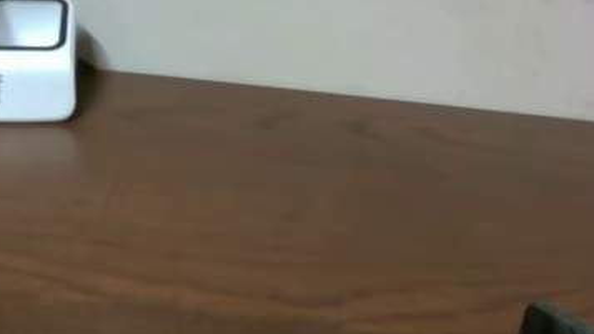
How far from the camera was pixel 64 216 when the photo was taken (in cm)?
36.9

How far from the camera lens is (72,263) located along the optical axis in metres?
0.333

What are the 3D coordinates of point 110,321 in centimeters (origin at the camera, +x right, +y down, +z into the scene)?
(-10.7, 8.9, 30.0)

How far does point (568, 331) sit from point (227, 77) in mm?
552

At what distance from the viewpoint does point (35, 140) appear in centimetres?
44.9

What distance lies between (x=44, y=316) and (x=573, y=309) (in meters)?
0.332

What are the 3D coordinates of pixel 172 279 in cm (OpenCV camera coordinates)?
(-7.9, 7.2, 33.6)

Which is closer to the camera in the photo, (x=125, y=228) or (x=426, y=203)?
(x=125, y=228)

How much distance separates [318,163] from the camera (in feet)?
1.597

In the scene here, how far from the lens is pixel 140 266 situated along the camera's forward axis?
13.40 inches

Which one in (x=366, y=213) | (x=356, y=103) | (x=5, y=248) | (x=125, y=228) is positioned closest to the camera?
(x=5, y=248)

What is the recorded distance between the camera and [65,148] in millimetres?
446

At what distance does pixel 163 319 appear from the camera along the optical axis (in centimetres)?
30.8

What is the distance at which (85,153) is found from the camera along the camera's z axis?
44.3cm

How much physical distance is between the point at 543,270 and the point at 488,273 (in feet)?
0.143

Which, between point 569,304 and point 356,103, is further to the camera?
point 356,103

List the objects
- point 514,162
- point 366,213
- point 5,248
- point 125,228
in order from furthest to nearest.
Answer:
point 514,162 > point 366,213 > point 125,228 > point 5,248

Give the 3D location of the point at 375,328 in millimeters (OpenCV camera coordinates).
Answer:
(45, 96, 330)

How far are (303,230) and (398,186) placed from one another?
0.371ft

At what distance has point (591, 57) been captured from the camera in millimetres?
618

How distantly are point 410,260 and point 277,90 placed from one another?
288 millimetres

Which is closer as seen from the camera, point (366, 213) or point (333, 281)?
point (333, 281)

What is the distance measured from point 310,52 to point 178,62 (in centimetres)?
14.7
